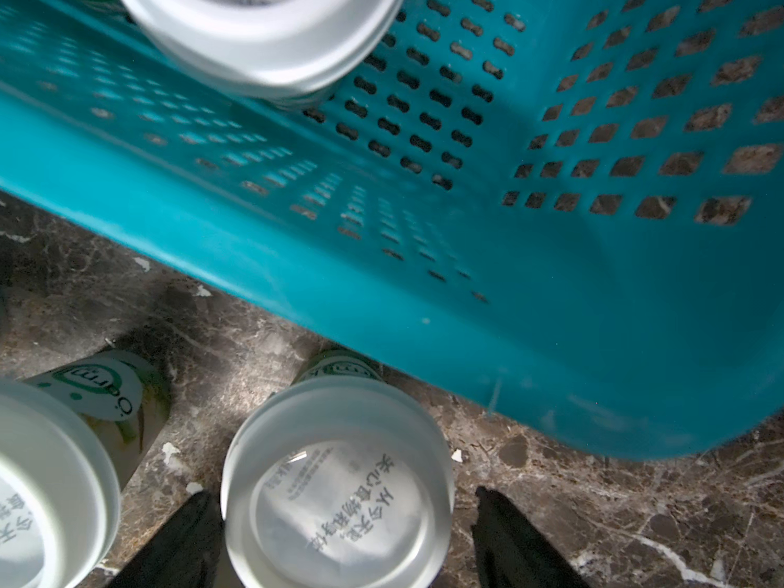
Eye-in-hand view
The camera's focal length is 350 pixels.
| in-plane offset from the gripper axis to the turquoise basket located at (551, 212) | right 6.8 centimetres / up 6.1 centimetres |
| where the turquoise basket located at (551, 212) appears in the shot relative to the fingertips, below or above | above |
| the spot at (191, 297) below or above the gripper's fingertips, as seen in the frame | above |
